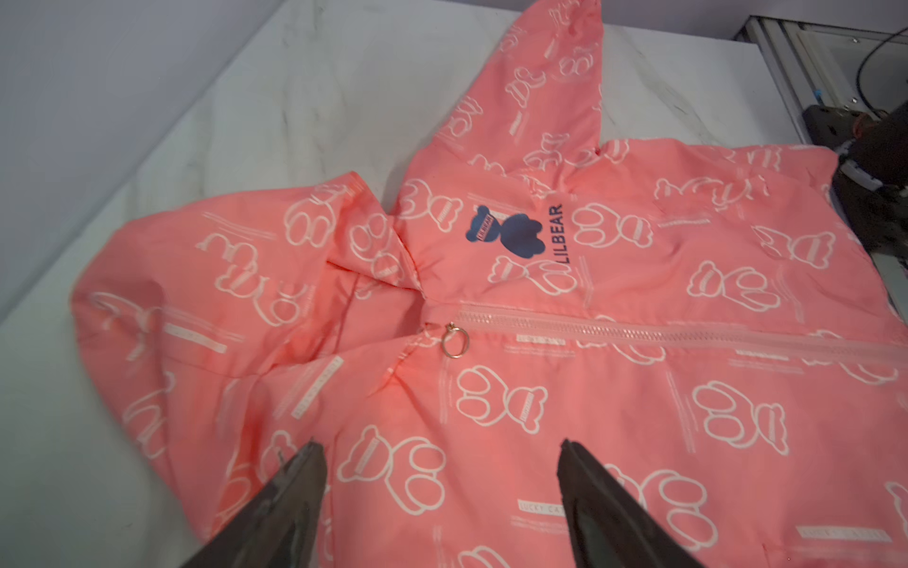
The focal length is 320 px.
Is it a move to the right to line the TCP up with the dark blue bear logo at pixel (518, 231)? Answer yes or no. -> Yes
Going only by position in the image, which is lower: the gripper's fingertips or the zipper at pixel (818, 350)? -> The gripper's fingertips
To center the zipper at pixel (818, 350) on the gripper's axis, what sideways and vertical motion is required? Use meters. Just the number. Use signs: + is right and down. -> (0.289, 0.070)
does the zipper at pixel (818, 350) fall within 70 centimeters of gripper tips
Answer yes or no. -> Yes
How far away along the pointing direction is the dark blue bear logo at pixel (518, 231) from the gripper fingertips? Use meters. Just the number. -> 0.212
